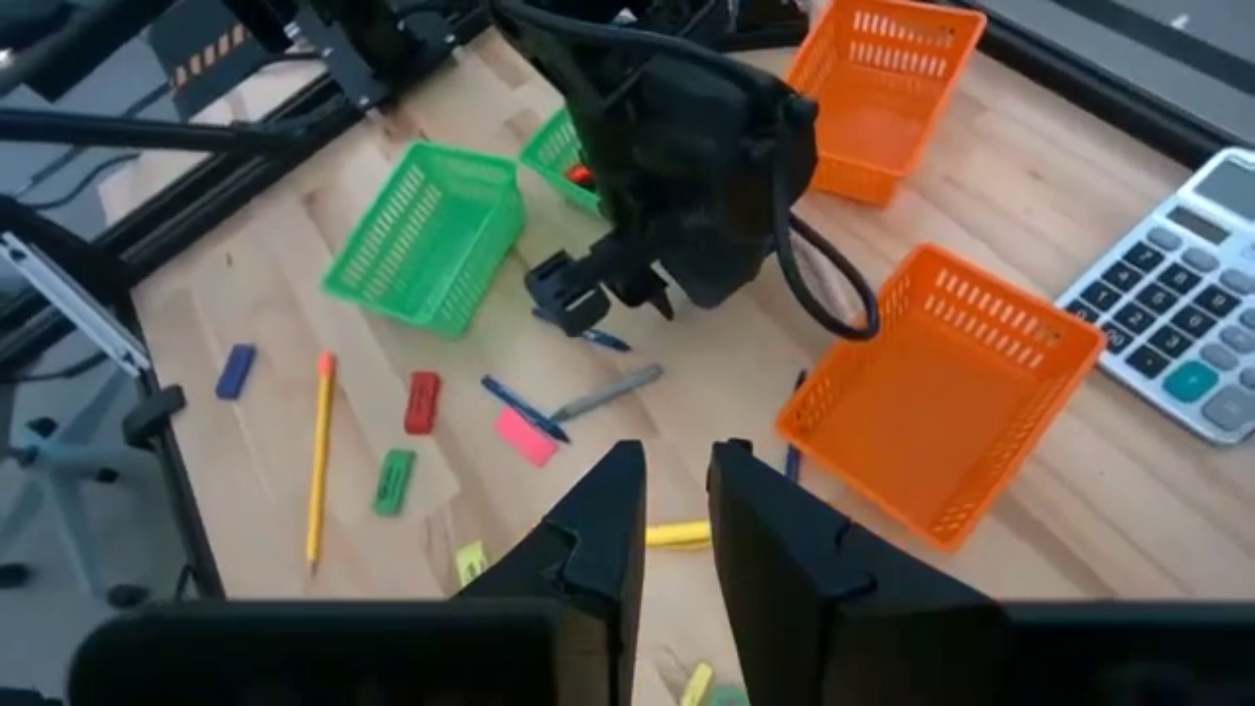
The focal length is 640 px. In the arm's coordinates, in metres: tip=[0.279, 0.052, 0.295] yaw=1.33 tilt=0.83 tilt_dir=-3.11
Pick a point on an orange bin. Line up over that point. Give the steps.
Orange bin: at (922, 410)
Spot straight below the gripper: (787, 599)
Gap right in the image ≈ 0.093 m
Gap up in the image ≈ 0.110 m
Image right, in the arm's axes = (cos(yaw), sin(yaw)) = (cos(1.33), sin(1.33)) = (0.238, 0.971)
Image up, in the arm's axes = (-sin(yaw), cos(yaw)) = (-0.971, 0.238)
Move = gap right · image right + gap up · image up = 0.093 · (0.238, 0.971) + 0.110 · (-0.971, 0.238) = (-0.085, 0.116) m
Target = tip + move = (0.279, 0.052) + (-0.085, 0.116) = (0.194, 0.168) m
Length of the move = √((-0.085)² + 0.116²) = 0.144 m
Lined up already (within 0.02 m)? 0.144 ≥ 0.02, so no
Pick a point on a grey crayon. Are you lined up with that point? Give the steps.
Grey crayon: at (638, 379)
Spot straight below the gripper: (787, 599)
Gap right in the image ≈ -0.090 m
Gap up in the image ≈ 0.150 m
Image right, in the arm's axes = (cos(yaw), sin(yaw)) = (cos(1.33), sin(1.33)) = (0.238, 0.971)
Image up, in the arm's axes = (-sin(yaw), cos(yaw)) = (-0.971, 0.238)
Move = gap right · image right + gap up · image up = -0.090 · (0.238, 0.971) + 0.150 · (-0.971, 0.238) = (-0.167, -0.052) m
Target = tip + move = (0.279, 0.052) + (-0.167, -0.052) = (0.112, 0.000) m
Length of the move = √((-0.167)² + (-0.052)²) = 0.175 m
Lined up (within 0.02 m)? 0.175 ≥ 0.02, so no
